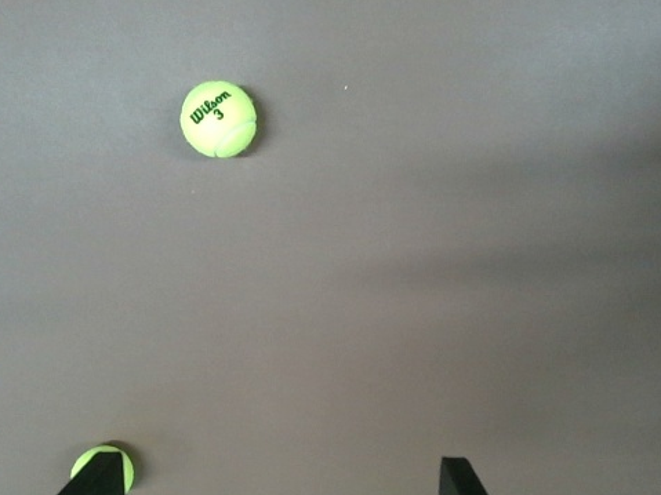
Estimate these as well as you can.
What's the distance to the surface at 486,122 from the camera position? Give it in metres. The depth is 0.536 metres.
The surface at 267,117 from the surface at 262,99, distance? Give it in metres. ~0.017 metres
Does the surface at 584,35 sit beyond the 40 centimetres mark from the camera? Yep.
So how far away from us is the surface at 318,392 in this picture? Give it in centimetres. I'd say 60.2 centimetres.
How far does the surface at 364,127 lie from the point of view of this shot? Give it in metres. I'd estimate 0.536 metres.
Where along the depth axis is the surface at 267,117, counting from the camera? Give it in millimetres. Its depth is about 532 millimetres.
